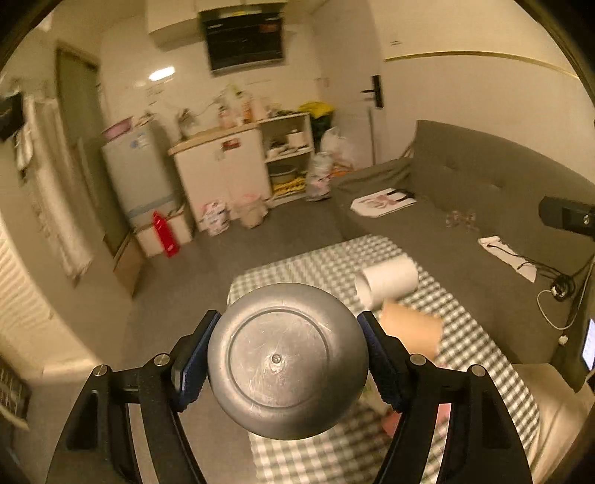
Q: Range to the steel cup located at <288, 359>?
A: 0.078 m
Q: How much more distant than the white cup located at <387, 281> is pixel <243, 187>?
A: 1.532 m
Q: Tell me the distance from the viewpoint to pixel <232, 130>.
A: 1.601 m
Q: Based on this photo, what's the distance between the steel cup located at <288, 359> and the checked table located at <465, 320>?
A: 0.378 m
